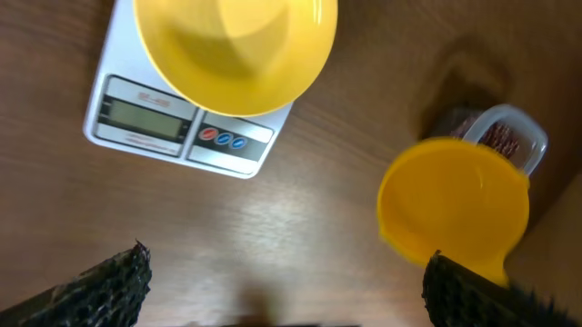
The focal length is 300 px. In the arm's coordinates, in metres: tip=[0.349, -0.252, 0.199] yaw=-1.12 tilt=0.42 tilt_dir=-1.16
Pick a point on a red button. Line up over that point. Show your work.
Red button: at (209, 133)
Where the gripper would land: (199, 110)
Gap right in the image ≈ 0.006 m
Gap up in the image ≈ -0.022 m
Image right, in the arm's axes = (cos(yaw), sin(yaw)) = (cos(-1.12), sin(-1.12)) = (0.436, -0.900)
Image up, in the arm's axes = (-sin(yaw), cos(yaw)) = (0.900, 0.436)
Move = gap right * image right + gap up * image up = 0.006 * (0.436, -0.900) + (-0.022) * (0.900, 0.436) = (-0.017, -0.015) m
Goal = tip + move = (0.349, -0.252) + (-0.017, -0.015) = (0.332, -0.267) m
Length of the move = sqrt((-0.017)^2 + (-0.015)^2) = 0.023 m
Already lined up (within 0.02 m)? 0.023 >= 0.02, so no
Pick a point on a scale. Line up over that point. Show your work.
Scale: at (144, 123)
Where the gripper would land: (199, 110)
Gap right in the image ≈ -0.044 m
Gap up in the image ≈ -0.006 m
Image right, in the arm's axes = (cos(yaw), sin(yaw)) = (cos(-1.12), sin(-1.12)) = (0.436, -0.900)
Image up, in the arm's axes = (-sin(yaw), cos(yaw)) = (0.900, 0.436)
Move = gap right * image right + gap up * image up = -0.044 * (0.436, -0.900) + (-0.006) * (0.900, 0.436) = (-0.025, 0.037) m
Goal = tip + move = (0.349, -0.252) + (-0.025, 0.037) = (0.324, -0.215) m
Length of the move = sqrt((-0.025)^2 + 0.037^2) = 0.045 m
Already lined up (within 0.02 m)? 0.045 >= 0.02, so no
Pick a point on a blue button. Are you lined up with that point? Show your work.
Blue button: at (239, 142)
Where the gripper would land: (199, 110)
Gap right in the image ≈ 0.032 m
Gap up in the image ≈ -0.034 m
Image right, in the arm's axes = (cos(yaw), sin(yaw)) = (cos(-1.12), sin(-1.12)) = (0.436, -0.900)
Image up, in the arm's axes = (-sin(yaw), cos(yaw)) = (0.900, 0.436)
Move = gap right * image right + gap up * image up = 0.032 * (0.436, -0.900) + (-0.034) * (0.900, 0.436) = (-0.017, -0.044) m
Goal = tip + move = (0.349, -0.252) + (-0.017, -0.044) = (0.332, -0.296) m
Length of the move = sqrt((-0.017)^2 + (-0.044)^2) = 0.047 m
Lined up (within 0.02 m)? 0.047 >= 0.02, so no
